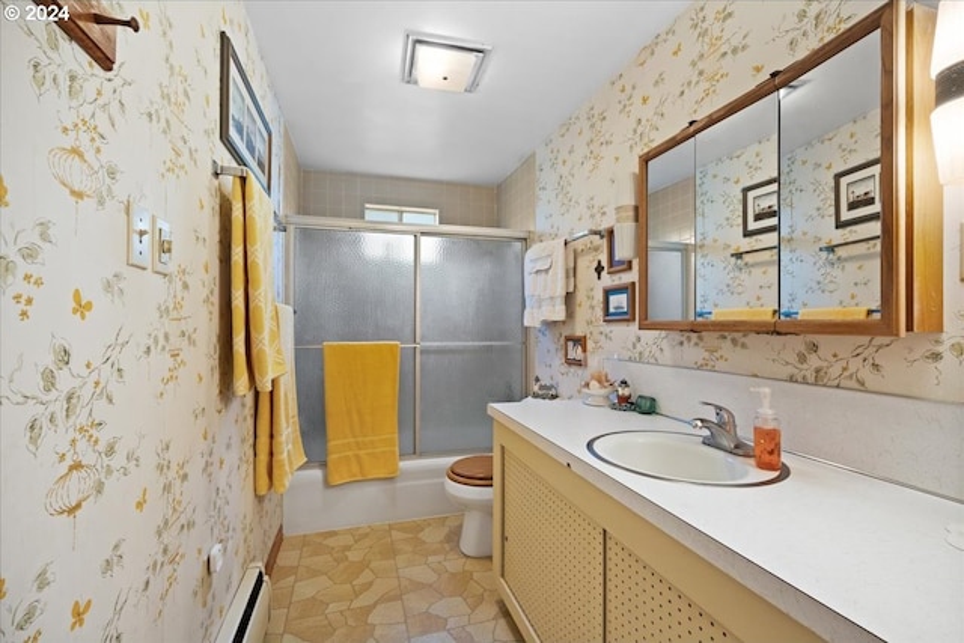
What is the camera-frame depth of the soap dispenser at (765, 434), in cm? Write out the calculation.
Opposite edges: (767, 387), (767, 471)
Physical size parallel to the image plane: about 19.2 cm
Size in pixels = 471 - 387 = 84 px
Focal length: about 430 px
Distance = focal length * physical size / size in pixels = 430 * 19.2 / 84 = 98.3 cm
